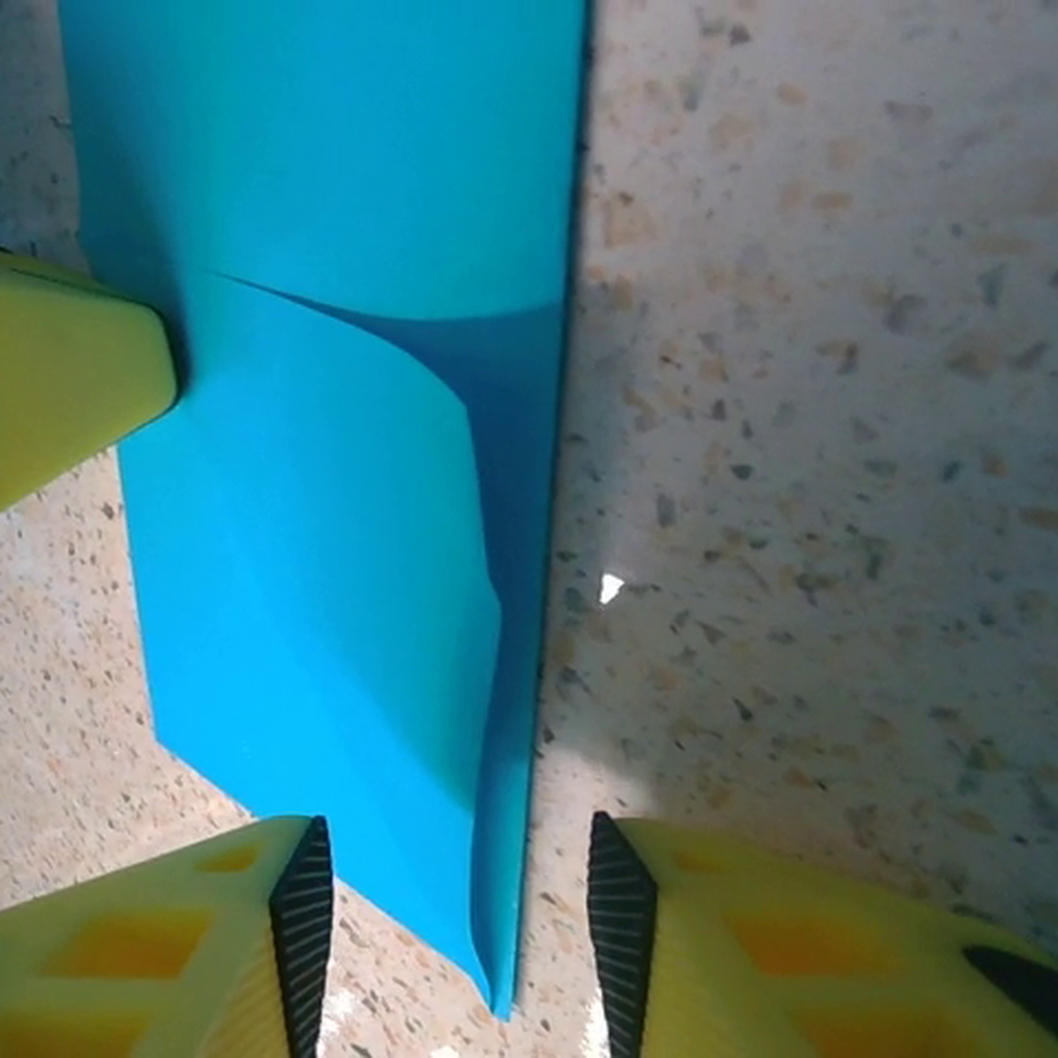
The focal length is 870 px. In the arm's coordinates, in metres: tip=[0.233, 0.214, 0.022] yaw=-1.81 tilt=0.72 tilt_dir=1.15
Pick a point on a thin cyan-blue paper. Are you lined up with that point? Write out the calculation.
Thin cyan-blue paper: at (329, 186)
Spot straight below the gripper: (550, 787)
Error right in the picture ≈ -0.031 m
Error up in the picture ≈ 0.070 m
Picture right, in the arm's axes = (cos(yaw), sin(yaw)) = (cos(-1.81), sin(-1.81)) = (-0.237, -0.972)
Picture up, in the arm's axes = (-sin(yaw), cos(yaw)) = (0.972, -0.237)
Move = error right · picture right + error up · picture up = -0.031 · (-0.237, -0.972) + 0.070 · (0.972, -0.237) = (0.075, 0.014) m
Target = tip + move = (0.233, 0.214) + (0.075, 0.014) = (0.308, 0.228) m
Distance to move = √(0.075² + 0.014²) = 0.076 m
Lined up (within 0.02 m)? 0.076 ≥ 0.02, so no
